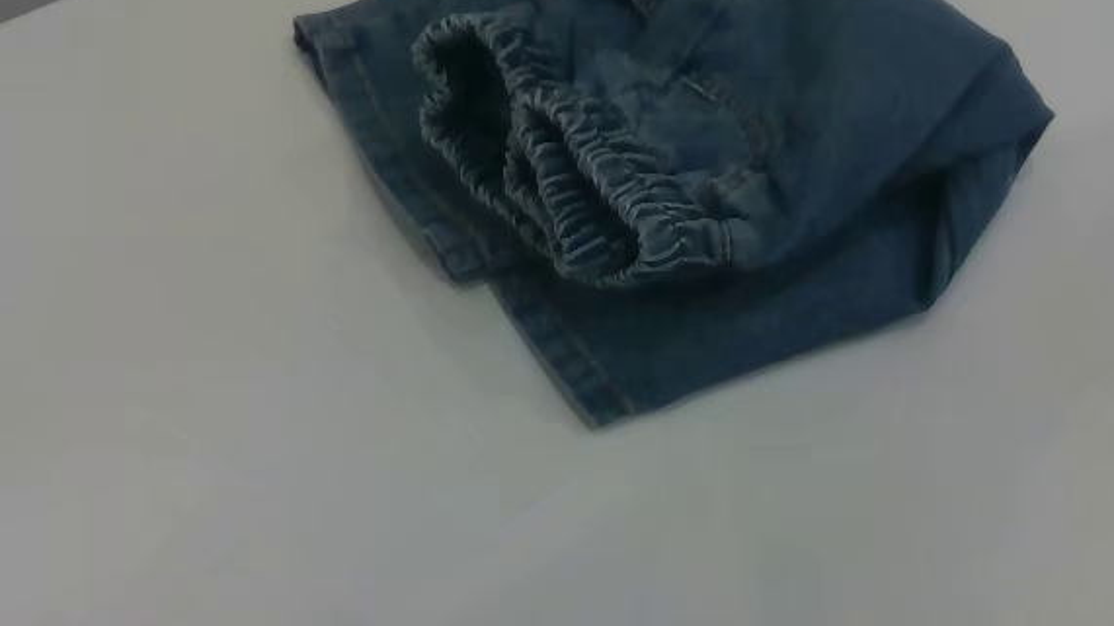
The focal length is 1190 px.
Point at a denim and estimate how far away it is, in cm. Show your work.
Pixel: (699, 186)
Opposite edges: (391, 205), (999, 205)
Span in pixels = 999 - 391 = 608 px
Real span: about 28.0 cm
Distance = focal length * real span / span in pixels = 1190 * 28.0 / 608 = 54.8 cm
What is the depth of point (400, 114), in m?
0.580
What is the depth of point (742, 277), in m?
0.527
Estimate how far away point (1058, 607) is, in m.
0.481
